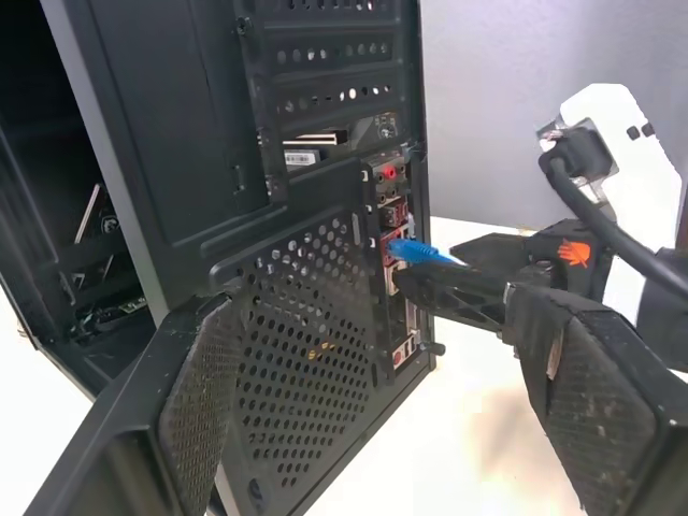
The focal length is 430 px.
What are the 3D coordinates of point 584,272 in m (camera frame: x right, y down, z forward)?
(0.095, 0.005, 0.165)

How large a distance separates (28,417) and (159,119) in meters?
0.309

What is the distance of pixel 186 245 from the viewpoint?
0.505ft

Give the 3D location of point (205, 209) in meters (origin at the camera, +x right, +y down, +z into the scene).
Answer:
(-0.051, -0.019, 0.158)

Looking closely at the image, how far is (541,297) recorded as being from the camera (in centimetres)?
8.6

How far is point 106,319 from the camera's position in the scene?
397 millimetres

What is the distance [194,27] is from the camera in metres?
0.142

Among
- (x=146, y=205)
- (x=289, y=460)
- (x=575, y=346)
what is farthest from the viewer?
(x=289, y=460)

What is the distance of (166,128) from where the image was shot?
14.1 centimetres

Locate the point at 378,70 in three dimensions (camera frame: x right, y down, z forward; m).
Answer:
(0.018, -0.099, 0.220)

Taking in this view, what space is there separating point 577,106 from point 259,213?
126 millimetres

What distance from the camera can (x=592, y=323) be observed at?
7.2 cm

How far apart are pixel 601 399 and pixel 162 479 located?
0.223 feet

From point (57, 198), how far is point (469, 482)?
1.277ft

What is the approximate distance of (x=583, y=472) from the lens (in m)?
0.071

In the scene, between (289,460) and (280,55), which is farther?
(289,460)

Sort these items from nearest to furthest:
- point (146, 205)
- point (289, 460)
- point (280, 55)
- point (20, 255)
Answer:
point (146, 205) < point (280, 55) < point (289, 460) < point (20, 255)

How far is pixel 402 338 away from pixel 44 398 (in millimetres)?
293

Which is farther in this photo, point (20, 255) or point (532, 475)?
point (20, 255)

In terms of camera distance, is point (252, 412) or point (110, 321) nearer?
point (252, 412)

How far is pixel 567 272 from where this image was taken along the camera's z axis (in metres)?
0.172

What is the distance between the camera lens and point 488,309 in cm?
20.5

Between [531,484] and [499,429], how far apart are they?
0.144 feet
